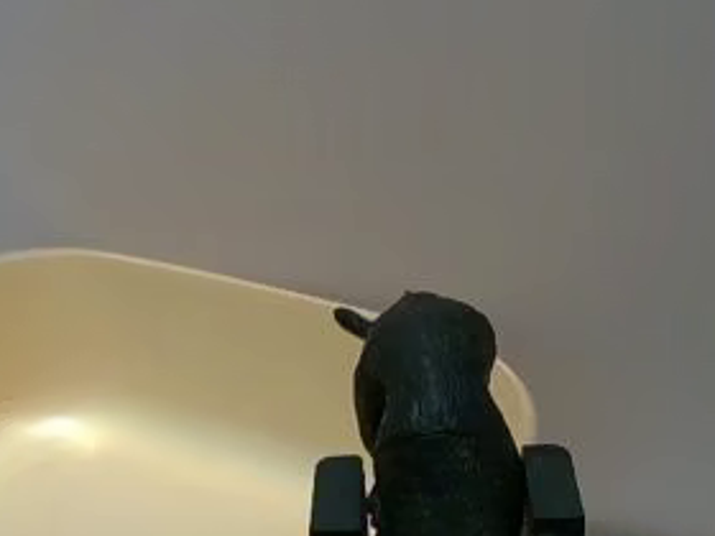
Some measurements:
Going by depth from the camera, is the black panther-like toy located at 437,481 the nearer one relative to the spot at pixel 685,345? Yes.
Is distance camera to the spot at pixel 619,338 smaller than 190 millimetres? No.
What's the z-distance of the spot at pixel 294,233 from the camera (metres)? Somewhere near 0.363 metres.
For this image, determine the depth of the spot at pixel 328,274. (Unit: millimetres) Around 366 millimetres.
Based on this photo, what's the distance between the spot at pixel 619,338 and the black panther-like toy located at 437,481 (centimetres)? About 18.4 centimetres, straight-line.
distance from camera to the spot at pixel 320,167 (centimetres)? 34.3 centimetres, roughly.
